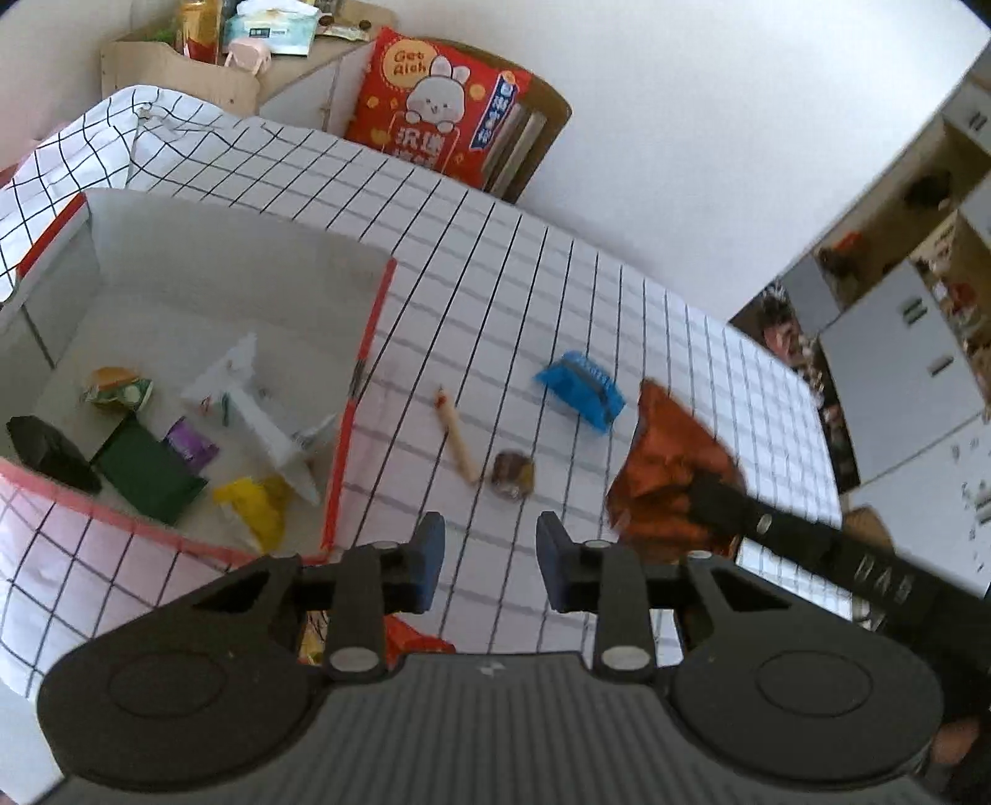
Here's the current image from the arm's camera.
To reach the box at <149, 283>, does the slim tan stick at <445, 409> need to go left or right, judging by the image?

left

Going by the photo, to move the box at <149, 283> to where the blue packet at <580, 381> is, would you go right or left?

right

Picture-wise, is the slim tan stick at <445, 409> up or down from the box at <149, 283>?

down

